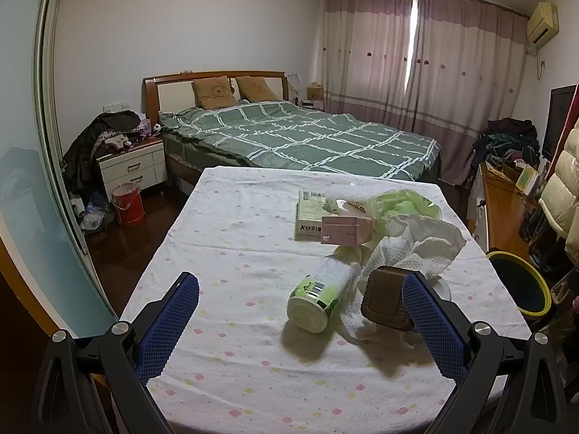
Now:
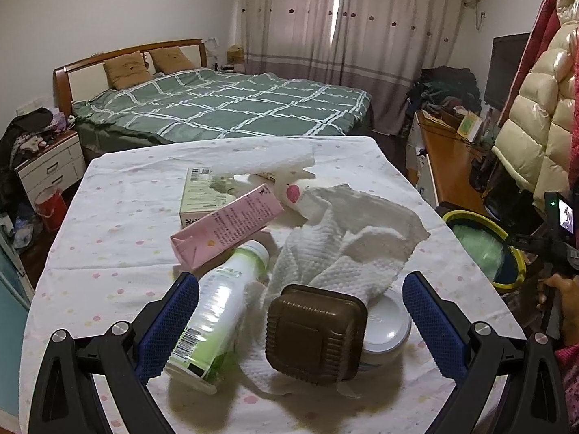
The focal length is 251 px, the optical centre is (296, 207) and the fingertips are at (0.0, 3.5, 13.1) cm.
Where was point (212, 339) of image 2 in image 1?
[333, 289]
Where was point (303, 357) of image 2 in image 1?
[386, 306]
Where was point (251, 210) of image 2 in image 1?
[356, 224]
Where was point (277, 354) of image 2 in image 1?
[369, 306]
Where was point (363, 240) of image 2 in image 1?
[426, 245]
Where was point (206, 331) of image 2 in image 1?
[329, 284]
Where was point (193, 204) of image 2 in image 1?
[307, 215]
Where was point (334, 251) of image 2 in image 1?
[409, 250]
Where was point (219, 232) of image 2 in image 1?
[334, 234]
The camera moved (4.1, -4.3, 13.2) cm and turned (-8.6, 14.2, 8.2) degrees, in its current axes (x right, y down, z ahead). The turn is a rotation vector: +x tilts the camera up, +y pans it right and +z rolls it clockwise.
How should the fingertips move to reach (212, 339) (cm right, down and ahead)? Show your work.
In image 1: (333, 289)
Lens distortion: too large to triangulate
Depth ≈ 15.1 cm
Right of the camera ≈ -5.8 cm
Down from the camera ≈ 9.2 cm
Offset = (right, down, depth) - fingertips = (-5.8, 9.2, 15.1) - (0.0, 3.5, 13.1) = (-5.8, 5.7, 2.0) cm
Would closing now pinch that exact spot? no
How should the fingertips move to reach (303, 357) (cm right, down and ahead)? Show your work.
In image 1: (386, 306)
Lens distortion: too large to triangulate
Depth ≈ 14.5 cm
Right of the camera ≈ 0.5 cm
Down from the camera ≈ 9.9 cm
Offset = (right, down, depth) - fingertips = (0.5, 9.9, 14.5) - (0.0, 3.5, 13.1) = (0.5, 6.4, 1.4) cm
Would closing now pinch that exact spot? no
